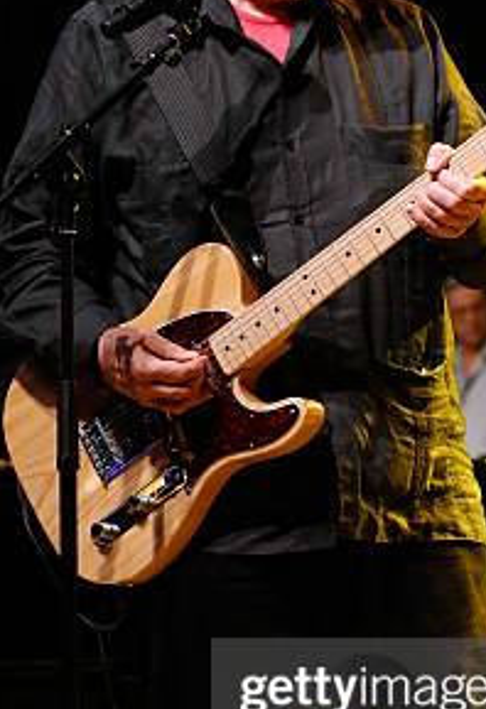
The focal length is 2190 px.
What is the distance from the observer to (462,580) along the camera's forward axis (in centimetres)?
366

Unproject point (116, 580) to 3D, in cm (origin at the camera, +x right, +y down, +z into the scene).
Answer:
(-21, 38, 368)

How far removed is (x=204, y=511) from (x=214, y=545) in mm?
66

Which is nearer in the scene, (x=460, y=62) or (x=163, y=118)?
(x=163, y=118)

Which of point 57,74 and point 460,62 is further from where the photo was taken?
point 460,62

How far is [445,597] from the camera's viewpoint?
11.9 feet

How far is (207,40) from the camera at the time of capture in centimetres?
384

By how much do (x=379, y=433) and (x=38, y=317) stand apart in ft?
2.01

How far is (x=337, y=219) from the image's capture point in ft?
12.1

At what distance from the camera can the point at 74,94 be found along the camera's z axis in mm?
3823

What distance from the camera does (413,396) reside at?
12.1ft

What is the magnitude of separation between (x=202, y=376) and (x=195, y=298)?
5.9 inches

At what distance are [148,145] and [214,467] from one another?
1.95 ft

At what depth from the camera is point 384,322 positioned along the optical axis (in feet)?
12.0

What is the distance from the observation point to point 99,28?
3.80 meters

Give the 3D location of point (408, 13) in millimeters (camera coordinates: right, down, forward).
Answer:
(295, -605, 3921)

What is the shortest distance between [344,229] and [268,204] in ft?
0.46

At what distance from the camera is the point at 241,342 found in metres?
3.54

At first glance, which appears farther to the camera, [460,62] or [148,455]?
[460,62]

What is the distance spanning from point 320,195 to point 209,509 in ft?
1.85

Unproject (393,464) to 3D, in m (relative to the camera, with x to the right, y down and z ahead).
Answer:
(0.25, 0.18, 3.61)
